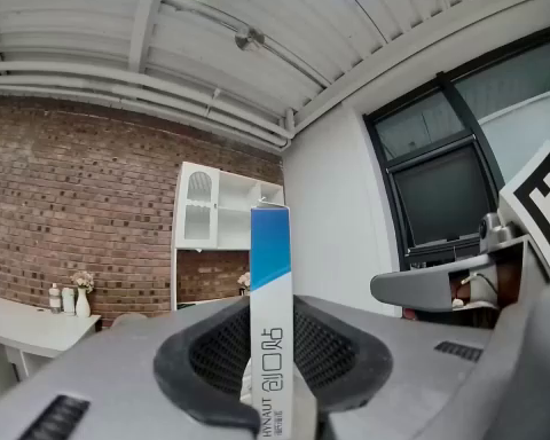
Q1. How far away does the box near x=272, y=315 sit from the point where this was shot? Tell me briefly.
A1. Somewhere near 0.09 meters.

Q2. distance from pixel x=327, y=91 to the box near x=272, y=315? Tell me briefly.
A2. It's about 2.27 meters.

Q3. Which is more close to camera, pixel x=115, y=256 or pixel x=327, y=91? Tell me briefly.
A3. Pretty sure it's pixel x=115, y=256.

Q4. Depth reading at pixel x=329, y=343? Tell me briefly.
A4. Looks like 0.07 meters.

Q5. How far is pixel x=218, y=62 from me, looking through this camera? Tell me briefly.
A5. Somewhere near 1.25 meters.

